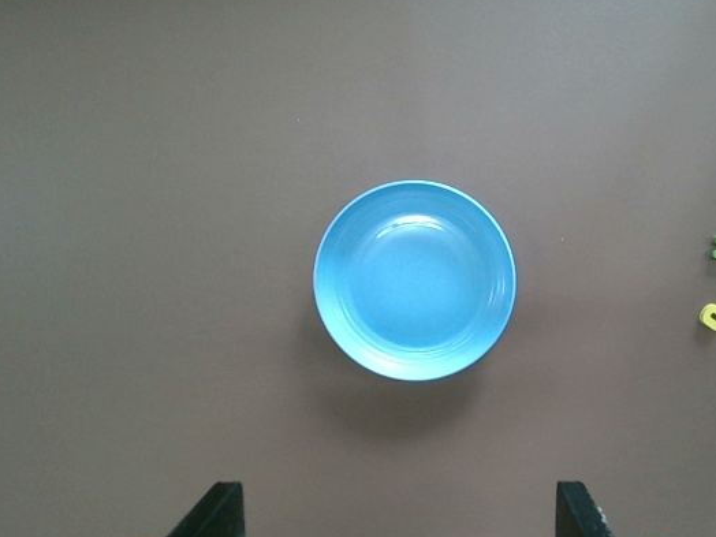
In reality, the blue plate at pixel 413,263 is 0.20 m wide.
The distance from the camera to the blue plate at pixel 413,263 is 0.53 m.
